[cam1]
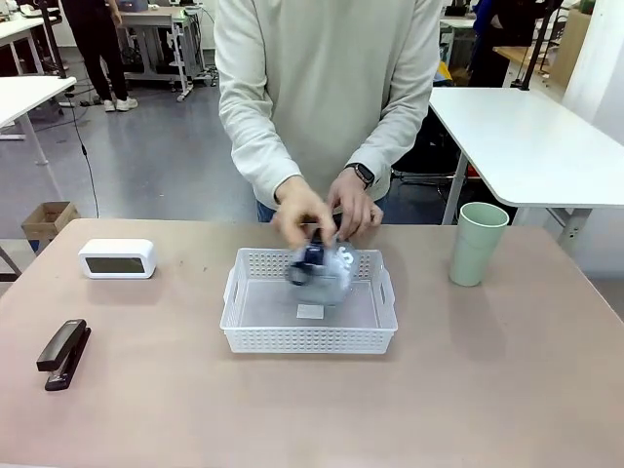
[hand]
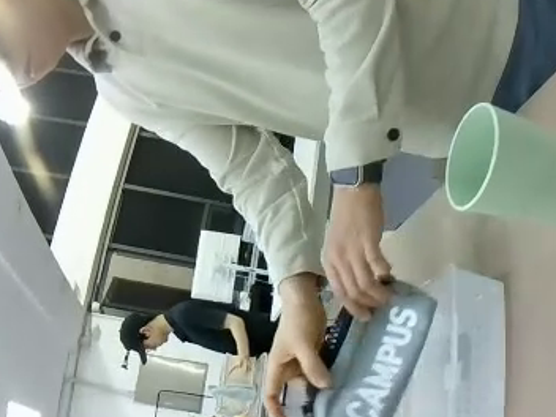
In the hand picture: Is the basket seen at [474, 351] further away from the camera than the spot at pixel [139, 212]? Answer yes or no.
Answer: No.
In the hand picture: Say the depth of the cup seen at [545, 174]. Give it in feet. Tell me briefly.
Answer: 1.3 ft.
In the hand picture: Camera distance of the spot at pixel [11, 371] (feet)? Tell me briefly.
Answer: About 12.6 ft.
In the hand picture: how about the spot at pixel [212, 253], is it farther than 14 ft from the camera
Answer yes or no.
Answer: Yes.
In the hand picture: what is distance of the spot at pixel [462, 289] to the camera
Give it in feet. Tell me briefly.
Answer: About 2.0 ft.
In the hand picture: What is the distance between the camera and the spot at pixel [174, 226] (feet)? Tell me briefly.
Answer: The spot at pixel [174, 226] sits about 20.4 ft away.
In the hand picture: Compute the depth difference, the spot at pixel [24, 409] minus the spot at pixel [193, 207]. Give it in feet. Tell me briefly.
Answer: Close to -7.0 ft.
